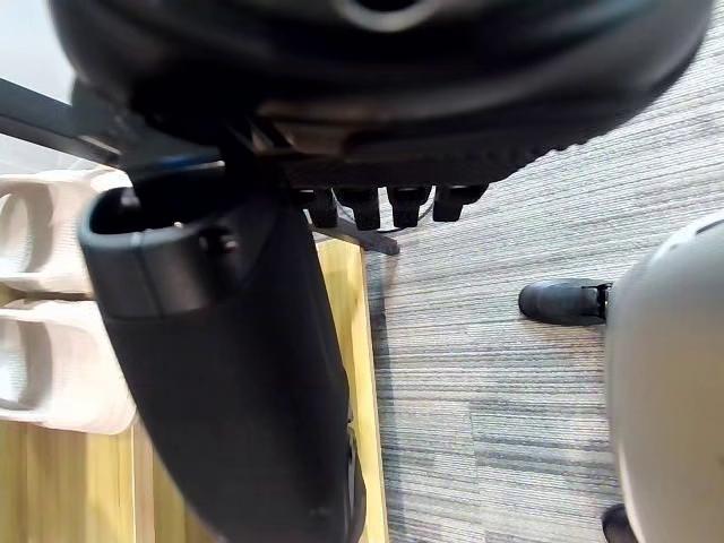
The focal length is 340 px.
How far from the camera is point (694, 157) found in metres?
0.448

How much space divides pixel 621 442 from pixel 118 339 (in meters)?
0.210

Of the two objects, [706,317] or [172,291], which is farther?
[706,317]

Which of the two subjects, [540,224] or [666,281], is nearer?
[666,281]

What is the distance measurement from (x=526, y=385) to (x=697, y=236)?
0.473 metres

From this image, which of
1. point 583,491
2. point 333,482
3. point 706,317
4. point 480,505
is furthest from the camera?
point 480,505

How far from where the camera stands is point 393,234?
0.653 meters

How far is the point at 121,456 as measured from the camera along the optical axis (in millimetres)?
242

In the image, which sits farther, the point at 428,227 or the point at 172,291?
the point at 428,227

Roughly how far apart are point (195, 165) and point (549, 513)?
0.647 metres

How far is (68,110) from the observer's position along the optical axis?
0.669 ft

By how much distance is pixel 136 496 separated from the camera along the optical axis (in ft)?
0.769

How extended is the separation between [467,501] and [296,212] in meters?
0.645

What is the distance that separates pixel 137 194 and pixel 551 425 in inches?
23.49

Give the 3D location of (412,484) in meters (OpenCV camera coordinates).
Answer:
(0.076, 0.368, 0.596)

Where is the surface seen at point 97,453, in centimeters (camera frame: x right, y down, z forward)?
(-20.7, 13.6, 25.7)

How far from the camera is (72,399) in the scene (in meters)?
0.226

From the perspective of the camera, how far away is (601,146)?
501 millimetres

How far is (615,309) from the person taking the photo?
141 mm

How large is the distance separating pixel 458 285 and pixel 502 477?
1.013 ft

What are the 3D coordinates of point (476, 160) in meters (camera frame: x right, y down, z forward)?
(0.018, -0.019, 0.058)

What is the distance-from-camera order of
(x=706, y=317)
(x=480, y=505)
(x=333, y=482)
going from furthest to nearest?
(x=480, y=505) → (x=706, y=317) → (x=333, y=482)

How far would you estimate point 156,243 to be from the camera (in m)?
0.042
